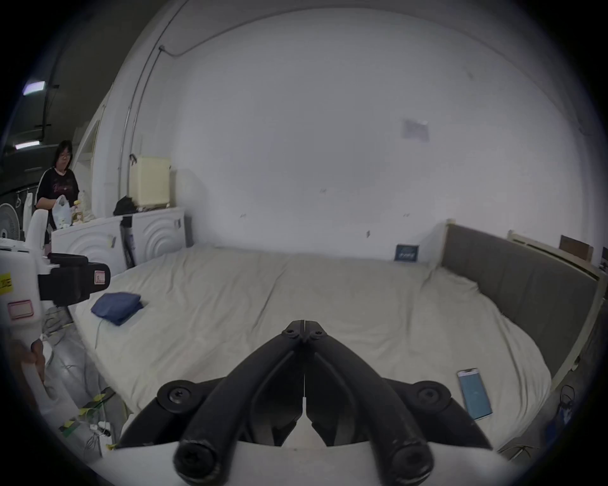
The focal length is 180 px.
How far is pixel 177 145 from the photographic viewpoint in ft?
4.702

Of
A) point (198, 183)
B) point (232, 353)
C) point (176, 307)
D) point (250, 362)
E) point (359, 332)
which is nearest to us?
point (250, 362)

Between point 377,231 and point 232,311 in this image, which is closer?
point 232,311

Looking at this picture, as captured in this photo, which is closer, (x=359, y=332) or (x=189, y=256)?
(x=359, y=332)

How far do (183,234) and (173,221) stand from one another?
0.590 ft

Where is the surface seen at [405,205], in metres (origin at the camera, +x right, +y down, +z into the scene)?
(0.714, -0.266, 1.116)

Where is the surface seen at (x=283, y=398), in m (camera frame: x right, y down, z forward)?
(-0.009, 0.071, 0.062)

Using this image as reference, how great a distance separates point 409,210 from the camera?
44.04 inches

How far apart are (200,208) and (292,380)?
5.842 feet

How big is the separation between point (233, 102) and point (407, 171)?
1563 millimetres

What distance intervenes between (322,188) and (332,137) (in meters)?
0.388

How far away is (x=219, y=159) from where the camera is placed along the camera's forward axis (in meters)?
1.358

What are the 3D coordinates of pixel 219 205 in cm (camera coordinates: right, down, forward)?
(-73.6, -33.3, 144.6)

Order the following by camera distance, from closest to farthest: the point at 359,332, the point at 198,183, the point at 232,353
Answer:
1. the point at 232,353
2. the point at 359,332
3. the point at 198,183

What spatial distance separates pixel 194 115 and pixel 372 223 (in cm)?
199.4

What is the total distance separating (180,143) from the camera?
142.0 centimetres

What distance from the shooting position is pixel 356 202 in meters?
1.197

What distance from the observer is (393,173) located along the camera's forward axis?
1.092m

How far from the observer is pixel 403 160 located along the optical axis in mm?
1050

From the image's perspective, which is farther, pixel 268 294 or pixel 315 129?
pixel 315 129

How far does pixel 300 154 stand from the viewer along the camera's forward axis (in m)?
1.208

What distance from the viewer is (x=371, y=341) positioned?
1.467 ft

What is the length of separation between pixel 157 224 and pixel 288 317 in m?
1.302
